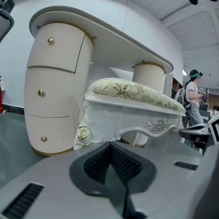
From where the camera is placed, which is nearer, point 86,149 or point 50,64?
point 86,149

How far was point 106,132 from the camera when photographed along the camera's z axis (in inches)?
3.93

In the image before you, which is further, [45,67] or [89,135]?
[45,67]

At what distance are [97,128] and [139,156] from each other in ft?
0.20

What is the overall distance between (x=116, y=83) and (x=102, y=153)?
93mm

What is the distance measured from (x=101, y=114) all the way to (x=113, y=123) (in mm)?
23

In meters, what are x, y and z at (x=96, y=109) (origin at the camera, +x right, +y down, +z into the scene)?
(-0.017, 0.001, 0.093)

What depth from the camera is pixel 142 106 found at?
10.5cm

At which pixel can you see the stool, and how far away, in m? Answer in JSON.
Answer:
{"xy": [132, 93], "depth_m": 0.098}

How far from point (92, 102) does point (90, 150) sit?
2.42 inches

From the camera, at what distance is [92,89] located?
0.284 feet

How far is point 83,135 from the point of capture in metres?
0.09

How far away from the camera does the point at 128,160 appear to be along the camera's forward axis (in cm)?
6.9

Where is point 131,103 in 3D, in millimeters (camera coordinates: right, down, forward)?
(31, -9, 98)

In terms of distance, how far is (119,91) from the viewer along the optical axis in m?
0.09

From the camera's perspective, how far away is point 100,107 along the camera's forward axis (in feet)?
0.30

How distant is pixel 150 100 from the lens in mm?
112

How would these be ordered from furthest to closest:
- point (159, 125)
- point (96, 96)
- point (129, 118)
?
point (159, 125)
point (129, 118)
point (96, 96)
